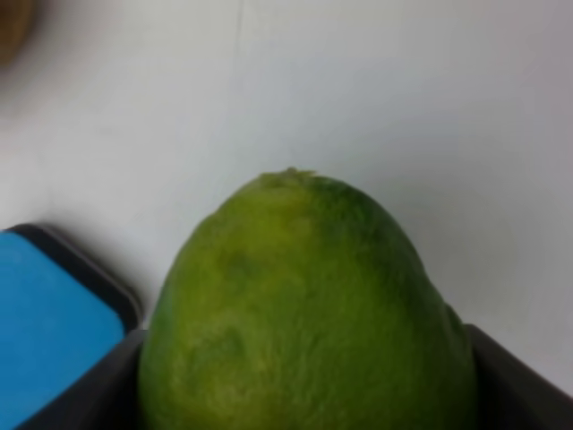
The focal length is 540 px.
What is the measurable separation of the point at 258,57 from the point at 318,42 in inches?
0.75

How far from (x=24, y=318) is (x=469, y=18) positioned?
0.165 meters

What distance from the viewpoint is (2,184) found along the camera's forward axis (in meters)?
0.181

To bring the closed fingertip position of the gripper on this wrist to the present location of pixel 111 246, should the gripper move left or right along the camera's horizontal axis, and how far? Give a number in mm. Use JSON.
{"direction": "left", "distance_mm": 62}

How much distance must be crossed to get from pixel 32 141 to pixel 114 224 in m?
0.037

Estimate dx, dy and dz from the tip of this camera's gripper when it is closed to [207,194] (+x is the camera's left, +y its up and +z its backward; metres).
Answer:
(0.029, 0.037, -0.059)

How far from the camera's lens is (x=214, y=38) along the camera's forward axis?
0.168 metres

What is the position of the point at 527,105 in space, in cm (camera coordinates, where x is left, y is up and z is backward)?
(-7.3, 3.4, -16.9)

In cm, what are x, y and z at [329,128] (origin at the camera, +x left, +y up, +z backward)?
(-1.3, 2.8, -17.3)

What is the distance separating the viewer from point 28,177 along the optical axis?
0.590ft

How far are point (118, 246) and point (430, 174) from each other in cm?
10.5

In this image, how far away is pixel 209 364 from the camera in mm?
80

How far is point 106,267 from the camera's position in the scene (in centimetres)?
18.6

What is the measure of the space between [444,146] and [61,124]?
0.122 meters

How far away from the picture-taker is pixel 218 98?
0.172m

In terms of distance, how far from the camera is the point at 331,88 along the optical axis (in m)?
0.170

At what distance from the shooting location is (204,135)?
17.5 cm

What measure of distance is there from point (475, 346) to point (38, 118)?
0.478 ft

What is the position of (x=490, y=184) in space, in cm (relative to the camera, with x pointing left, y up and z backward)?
(-6.4, 1.0, -17.5)

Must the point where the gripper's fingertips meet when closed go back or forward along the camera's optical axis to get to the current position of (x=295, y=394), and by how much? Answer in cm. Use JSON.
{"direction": "back", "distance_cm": 4.4}

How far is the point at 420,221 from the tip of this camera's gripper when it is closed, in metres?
0.076

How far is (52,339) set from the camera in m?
0.175
